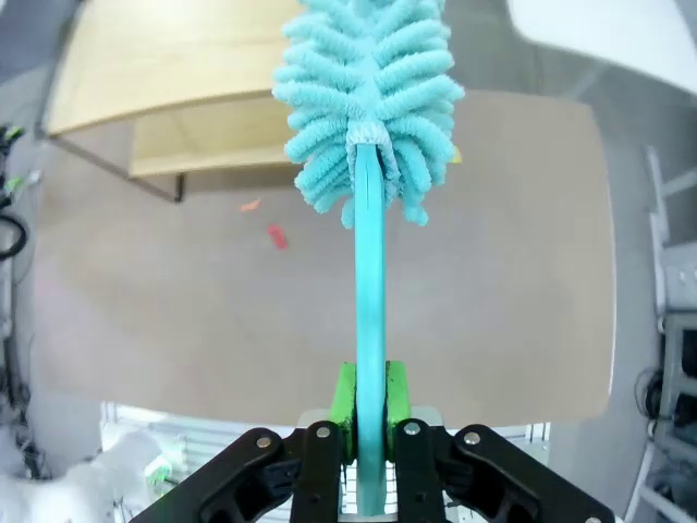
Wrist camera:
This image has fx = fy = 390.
Q: delta depth the spot at x=127, y=298 vs the teal fluffy duster seen at x=369, y=104? In cm, please. A rough figure will do. Don't use digits.
A: Fifty-five centimetres
Q: I'd like the distance from the camera to the spot at x=656, y=477. In cm, please. A rough figure will do. Don't use digits.
A: One hundred twenty-nine centimetres
Q: Depth estimate for the spot at x=475, y=211, please. In cm, please. A rough figure will do. Don't use digits.
A: Sixty-three centimetres
Q: State how much farther from the camera the spot at x=474, y=141 is than the spot at x=217, y=97. In cm, please. A rough figure will do. Don't use digits.
A: Thirty-two centimetres
